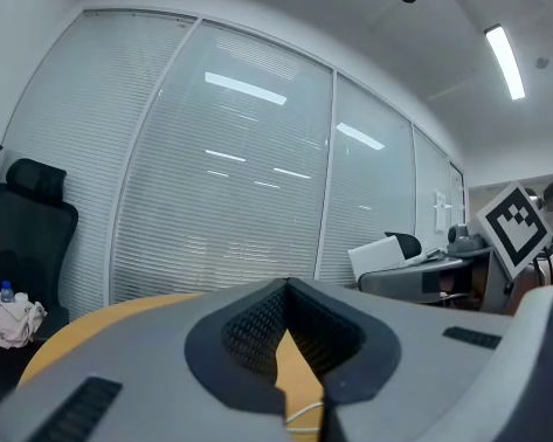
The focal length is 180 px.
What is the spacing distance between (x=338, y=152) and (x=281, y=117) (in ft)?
1.43

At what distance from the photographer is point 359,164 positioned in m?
1.11

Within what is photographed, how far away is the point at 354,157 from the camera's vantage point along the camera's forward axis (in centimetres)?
110.0

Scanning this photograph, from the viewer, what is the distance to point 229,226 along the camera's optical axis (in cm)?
85.6

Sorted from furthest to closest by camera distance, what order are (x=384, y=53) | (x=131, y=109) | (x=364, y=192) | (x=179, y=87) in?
1. (x=384, y=53)
2. (x=364, y=192)
3. (x=179, y=87)
4. (x=131, y=109)

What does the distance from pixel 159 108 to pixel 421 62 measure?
2.79 metres

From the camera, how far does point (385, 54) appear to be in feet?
4.25

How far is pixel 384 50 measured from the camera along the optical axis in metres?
1.26

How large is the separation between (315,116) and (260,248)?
0.89 metres

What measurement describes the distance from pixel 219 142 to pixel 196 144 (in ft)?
0.37

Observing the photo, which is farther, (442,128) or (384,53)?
(442,128)

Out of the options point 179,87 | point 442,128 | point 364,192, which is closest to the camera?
point 179,87

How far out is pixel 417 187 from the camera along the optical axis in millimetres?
1401

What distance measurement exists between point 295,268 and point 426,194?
5.269ft

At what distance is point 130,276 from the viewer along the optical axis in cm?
70.1

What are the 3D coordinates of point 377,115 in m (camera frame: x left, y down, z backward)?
(-0.869, -0.891, -1.205)

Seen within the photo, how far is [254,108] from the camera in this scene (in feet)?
2.84

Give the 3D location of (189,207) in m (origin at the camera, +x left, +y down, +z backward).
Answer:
(0.409, -0.056, -0.789)

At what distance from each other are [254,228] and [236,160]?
0.36 meters

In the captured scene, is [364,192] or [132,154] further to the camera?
[364,192]

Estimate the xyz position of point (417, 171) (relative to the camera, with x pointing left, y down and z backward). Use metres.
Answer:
(-1.419, -0.457, -1.412)

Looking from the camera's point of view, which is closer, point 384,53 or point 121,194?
point 121,194

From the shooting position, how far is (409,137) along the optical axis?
4.526 ft
